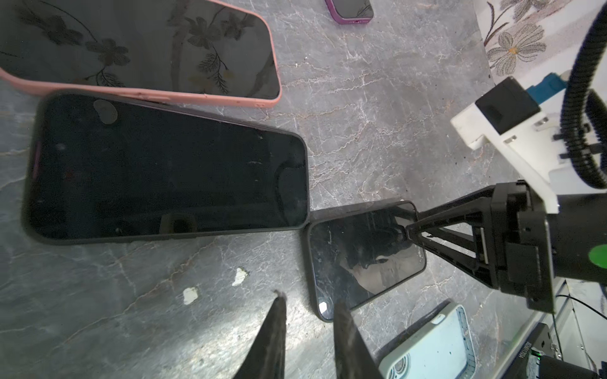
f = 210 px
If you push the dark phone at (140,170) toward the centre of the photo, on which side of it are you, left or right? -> Left.
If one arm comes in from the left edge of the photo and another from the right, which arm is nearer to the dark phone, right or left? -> Left.
